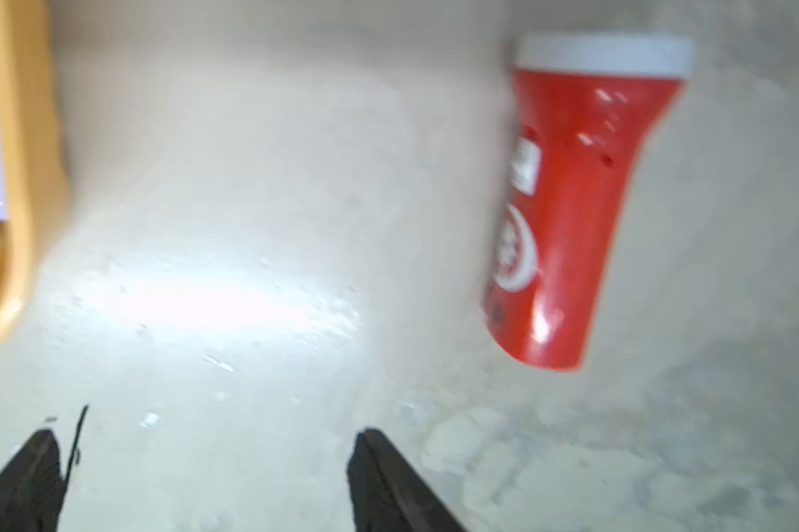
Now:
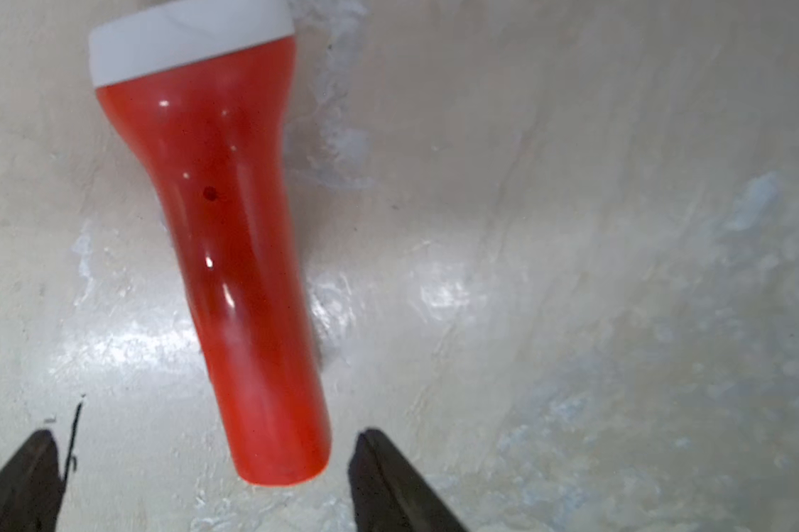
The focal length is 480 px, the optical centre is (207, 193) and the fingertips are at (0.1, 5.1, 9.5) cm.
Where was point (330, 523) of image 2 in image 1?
[506, 426]
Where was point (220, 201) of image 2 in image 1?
[611, 168]
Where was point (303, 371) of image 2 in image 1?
[594, 298]
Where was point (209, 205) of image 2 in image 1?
[602, 168]
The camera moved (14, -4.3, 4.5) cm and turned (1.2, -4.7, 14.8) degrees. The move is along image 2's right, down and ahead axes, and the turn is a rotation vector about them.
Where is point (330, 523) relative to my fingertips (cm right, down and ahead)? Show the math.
Same point in image 1: (506, 426)
Lens distortion: small
Corrected for the turn = (506, 426) rotated by (-1.2, 4.7, -14.8) degrees = (623, 358)
Parallax in x = 623 - 330 = 293 px
Pixels from centre = 623 - 207 = 416 px
Depth = (focal length * move right - pixels from centre * move ahead) / parallax = (480 * 14 - 416 * 4.5) / 293 = (6720 - 1872) / 293 = 4848 / 293 = 16.5 cm
Right of the camera: about 4.3 cm
Down from the camera: about 10.6 cm
Offset = (right, down, depth) - fingertips = (4.3, 10.6, 16.5) - (0.1, 5.1, 9.5) = (4.2, 5.5, 7.0) cm
Is that point where the fingertips would close? no
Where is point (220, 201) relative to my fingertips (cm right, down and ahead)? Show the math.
Same point in image 1: (611, 168)
Lens distortion: small
Corrected for the turn = (611, 168) rotated by (-1.2, 4.7, -14.8) degrees = (661, 61)
Parallax in x = 661 - 220 = 441 px
Pixels from centre = 661 - 207 = 454 px
Depth = (focal length * move right - pixels from centre * move ahead) / parallax = (480 * 14 - 454 * 4.5) / 441 = (6720 - 2043) / 441 = 4677 / 441 = 10.6 cm
Right of the camera = (x - centre x) * depth / focal length = (220 - 207) * 10.6 / 480 = 0.3 cm
Down from the camera = (y - centre y) * depth / focal length = (201 - 193) * 10.6 / 480 = 0.2 cm
Offset = (right, down, depth) - fingertips = (0.3, 0.2, 10.6) - (0.1, 5.1, 9.5) = (0.2, -4.9, 1.1) cm
Is that point where the fingertips would close? no
